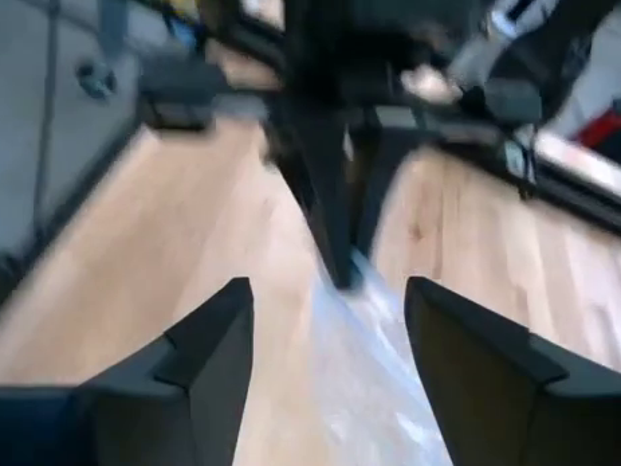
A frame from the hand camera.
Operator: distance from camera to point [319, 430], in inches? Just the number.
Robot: 11.8
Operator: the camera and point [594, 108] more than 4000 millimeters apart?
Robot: No
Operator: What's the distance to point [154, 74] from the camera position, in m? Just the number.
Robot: 0.181
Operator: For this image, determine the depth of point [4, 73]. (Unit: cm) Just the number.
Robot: 127.5
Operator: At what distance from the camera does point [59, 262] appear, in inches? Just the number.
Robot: 11.6
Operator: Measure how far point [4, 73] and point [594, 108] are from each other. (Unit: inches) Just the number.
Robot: 130.0
